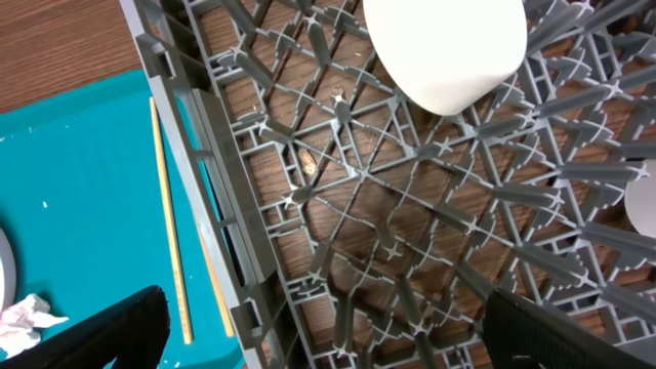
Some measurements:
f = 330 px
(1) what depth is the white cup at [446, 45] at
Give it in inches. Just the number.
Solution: 7.1
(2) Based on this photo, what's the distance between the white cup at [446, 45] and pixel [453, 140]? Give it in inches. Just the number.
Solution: 4.4
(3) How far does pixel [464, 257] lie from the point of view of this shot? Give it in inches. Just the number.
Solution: 11.0
